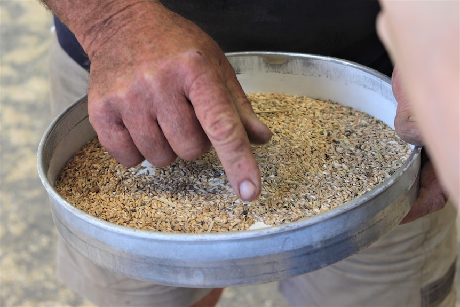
- The spot at pixel column 291, row 20 is how far from the camera in cm? Just the number.
= 80.8
- How far is the round metal tray near column 243, row 244 away from the pile of seed near column 285, row 163 in cm? Just the number.
= 14.7
- I want to know how far the pile of seed is from the camera. In cm, please. Just the number.
= 69.1
- How much distance separates the camera from the round metal tray in cm? Just the number.
= 56.2
- What's the distance to the spot at pixel column 187, row 77 from the camera position in cm? Just the number.
= 60.9
- please estimate depth for the spot at pixel column 341, row 7
In cm, please. Just the number.
= 80.4
- In this picture, how far from the camera is the spot at pixel column 130, row 157 in cm? Just the number.
= 65.2
